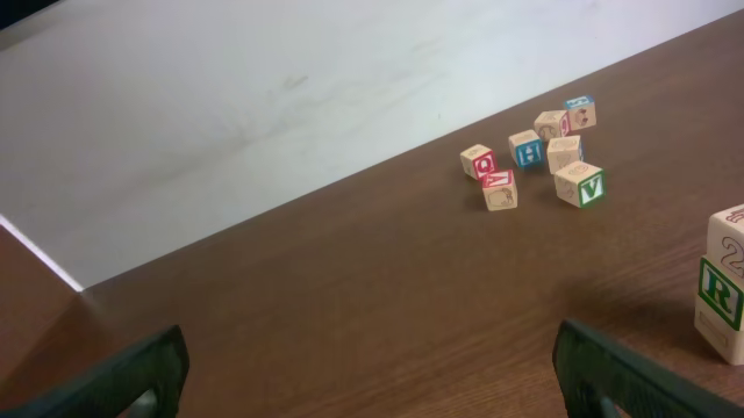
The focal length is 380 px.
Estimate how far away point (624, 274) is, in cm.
28.1
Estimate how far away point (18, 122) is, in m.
0.53
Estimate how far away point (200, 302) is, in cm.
48.1
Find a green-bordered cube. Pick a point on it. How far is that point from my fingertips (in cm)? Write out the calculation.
Where the fingertips would meet: at (369, 343), depth ≈ 9.5 cm
Green-bordered cube: at (579, 178), depth ≈ 34.5 cm
Ahead = object depth - fingertip depth = 34.5 - 9.5 = 25.0 cm
Right of the fingertips ≈ 19.1 cm
Down from the fingertips ≈ -6.3 cm
Total distance = √(ahead² + right² + down²) = √(25.0² + 19.1² + (-6.3)²) = 32.1 cm
